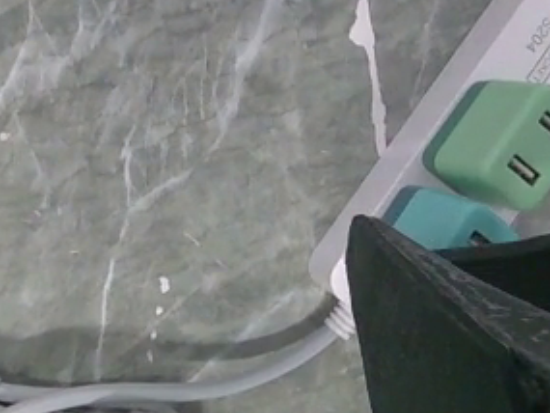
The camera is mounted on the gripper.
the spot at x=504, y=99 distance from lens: 27.0 cm
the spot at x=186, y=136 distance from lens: 31.0 cm
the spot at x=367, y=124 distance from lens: 32.6 cm
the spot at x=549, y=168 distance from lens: 26.2 cm
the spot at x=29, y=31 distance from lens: 29.0 cm
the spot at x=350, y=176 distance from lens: 32.7 cm
